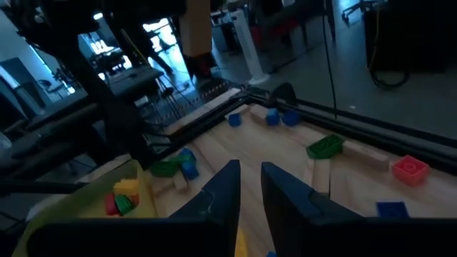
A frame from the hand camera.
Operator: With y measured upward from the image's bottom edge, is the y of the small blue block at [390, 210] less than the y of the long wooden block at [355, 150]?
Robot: Yes
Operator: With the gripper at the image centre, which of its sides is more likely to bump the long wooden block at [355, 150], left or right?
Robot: Right
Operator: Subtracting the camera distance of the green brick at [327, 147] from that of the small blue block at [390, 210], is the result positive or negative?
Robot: Negative
